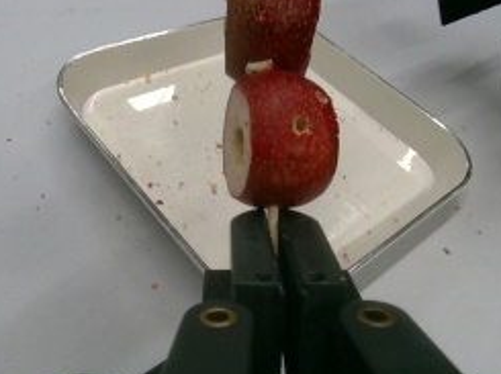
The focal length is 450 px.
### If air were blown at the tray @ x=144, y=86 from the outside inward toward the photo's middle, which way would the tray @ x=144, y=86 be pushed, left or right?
right

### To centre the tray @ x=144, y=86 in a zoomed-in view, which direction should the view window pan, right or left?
left

